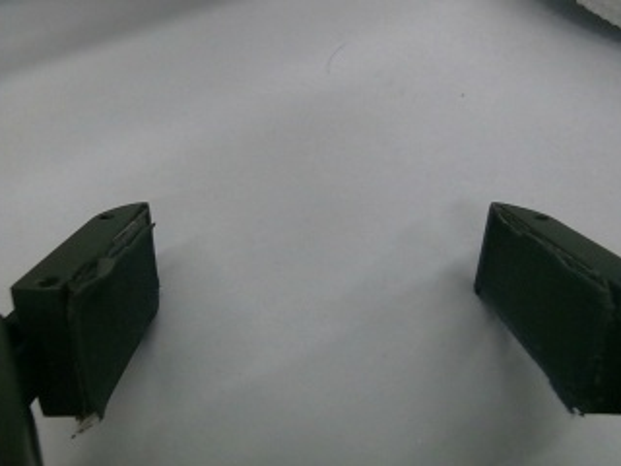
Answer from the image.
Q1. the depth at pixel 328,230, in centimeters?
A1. Around 11.4 cm.

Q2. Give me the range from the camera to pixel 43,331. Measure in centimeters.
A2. Around 6.1 cm.

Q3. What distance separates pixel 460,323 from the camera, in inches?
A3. Around 4.1 in.

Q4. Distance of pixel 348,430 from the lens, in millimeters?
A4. Close to 93 mm.

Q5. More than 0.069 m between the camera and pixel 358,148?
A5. Yes

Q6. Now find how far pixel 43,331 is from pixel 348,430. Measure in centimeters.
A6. Best guess: 6.5 cm.

